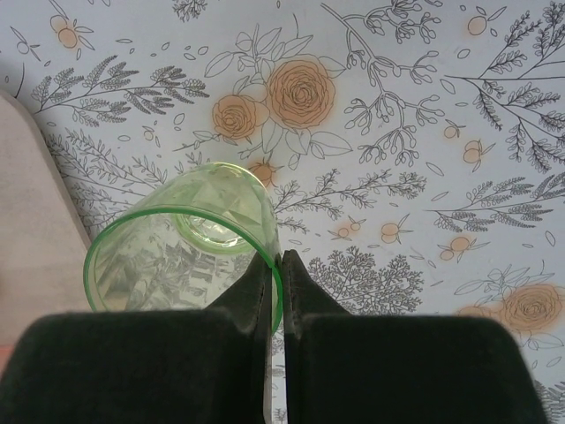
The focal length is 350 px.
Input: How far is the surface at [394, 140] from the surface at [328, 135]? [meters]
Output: 0.039m
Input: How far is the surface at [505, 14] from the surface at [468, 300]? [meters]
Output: 0.181m
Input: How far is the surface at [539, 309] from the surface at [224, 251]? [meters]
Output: 0.228m
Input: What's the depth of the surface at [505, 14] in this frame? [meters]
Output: 0.175m
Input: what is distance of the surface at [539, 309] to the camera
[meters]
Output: 0.246m
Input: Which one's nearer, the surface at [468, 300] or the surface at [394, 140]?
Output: the surface at [394, 140]
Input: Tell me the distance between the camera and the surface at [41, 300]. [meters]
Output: 0.277m
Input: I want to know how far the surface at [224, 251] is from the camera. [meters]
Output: 0.191m
